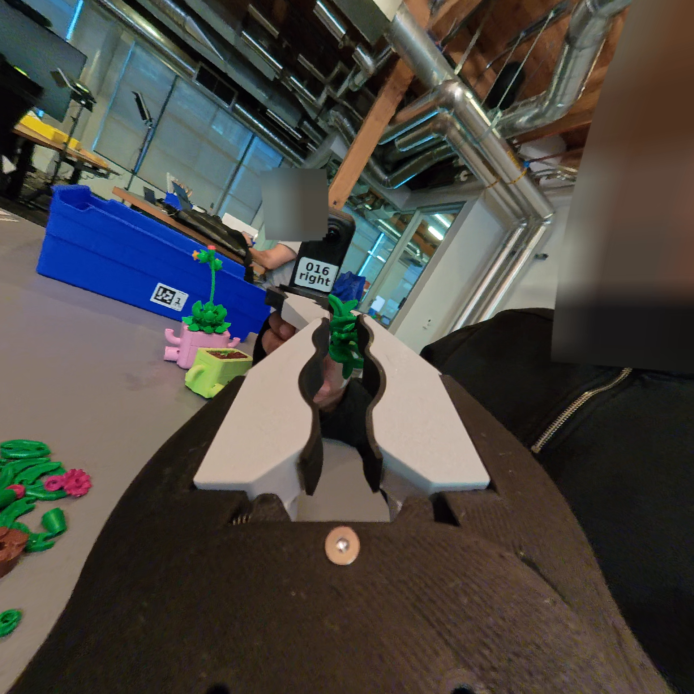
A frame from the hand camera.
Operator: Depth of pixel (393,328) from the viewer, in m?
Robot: 3.388 meters.
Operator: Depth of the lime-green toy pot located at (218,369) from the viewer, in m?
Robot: 0.290 meters.
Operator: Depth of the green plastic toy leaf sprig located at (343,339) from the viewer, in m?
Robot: 0.149 meters.
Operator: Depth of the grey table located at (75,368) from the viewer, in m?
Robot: 0.241 meters.
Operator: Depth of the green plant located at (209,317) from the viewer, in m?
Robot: 0.313 meters.
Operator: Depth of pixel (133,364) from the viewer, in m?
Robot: 0.288 meters.
